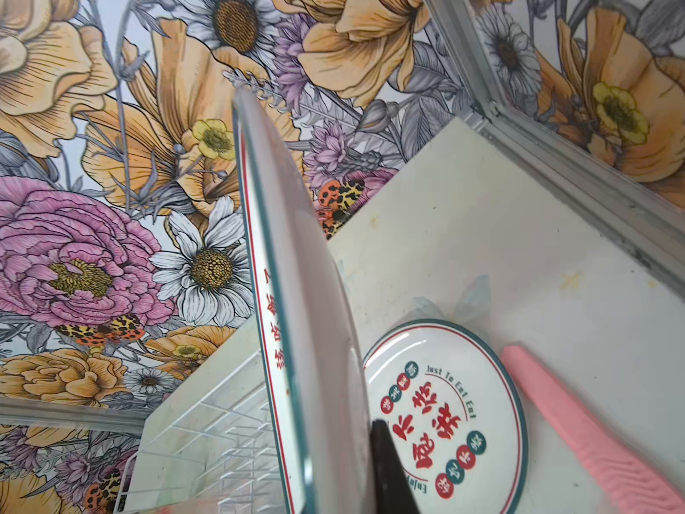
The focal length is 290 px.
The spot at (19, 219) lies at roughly 48.2 cm from the camera.
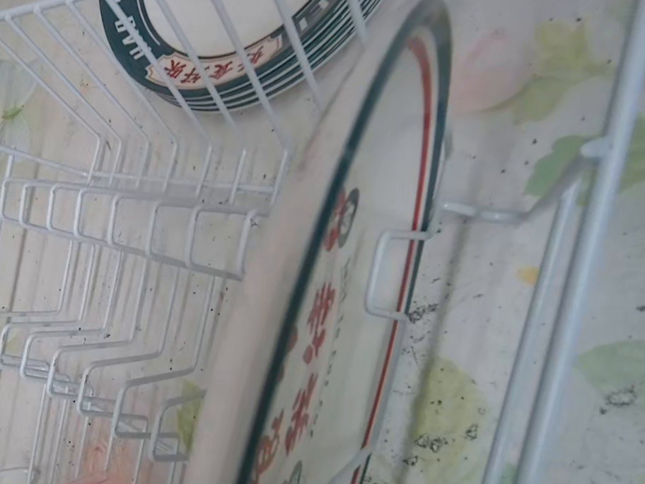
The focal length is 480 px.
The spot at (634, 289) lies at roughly 22.0 cm from the camera.
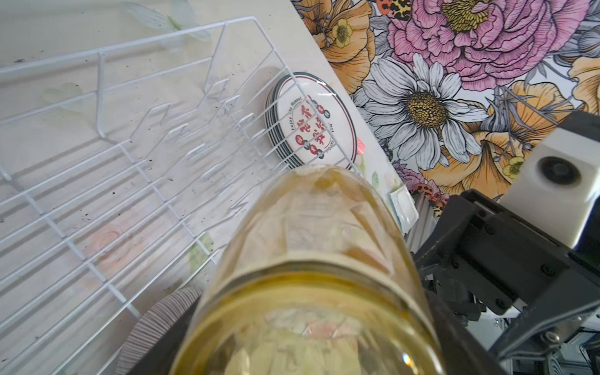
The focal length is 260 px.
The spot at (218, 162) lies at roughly 38.2 cm from the camera.
